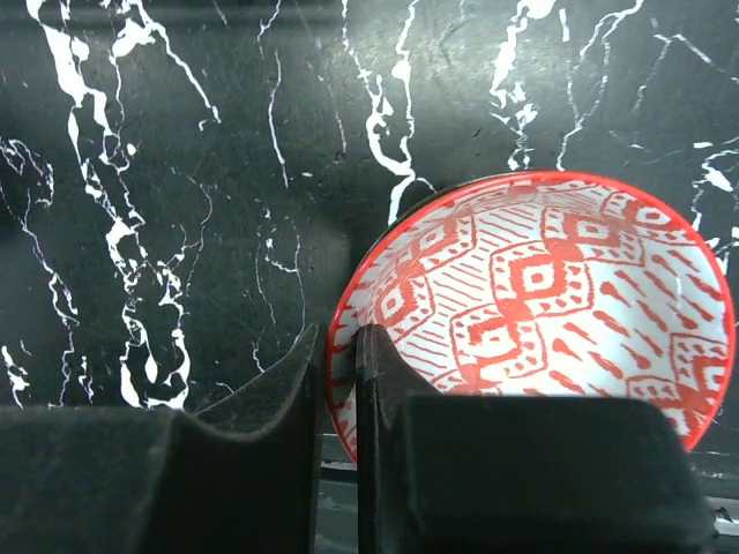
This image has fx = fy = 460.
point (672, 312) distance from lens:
14.2 centimeters
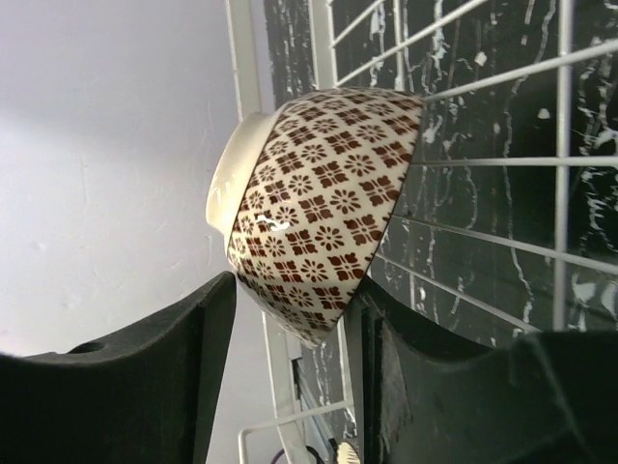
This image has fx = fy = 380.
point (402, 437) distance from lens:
7.2 centimeters
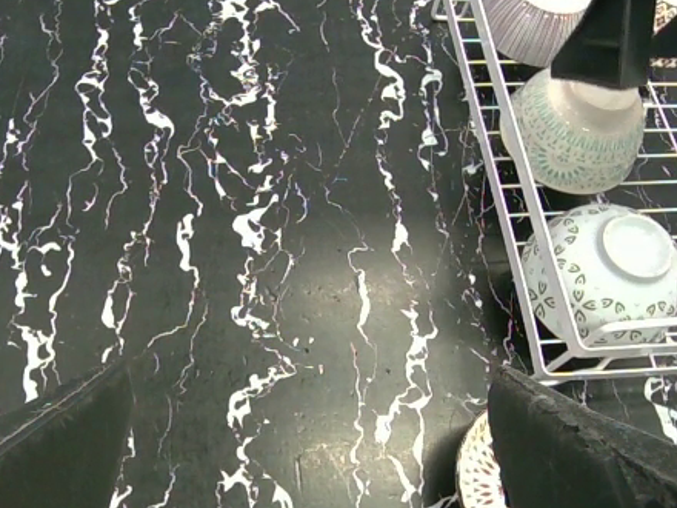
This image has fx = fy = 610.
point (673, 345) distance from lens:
37.2 centimeters
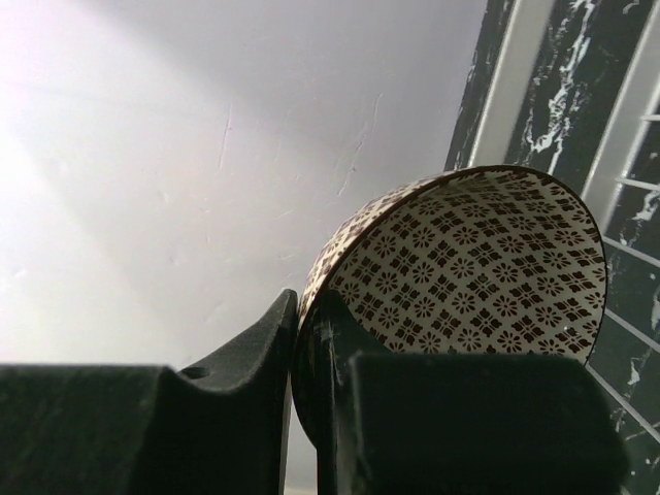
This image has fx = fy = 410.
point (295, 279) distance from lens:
69.2 centimeters
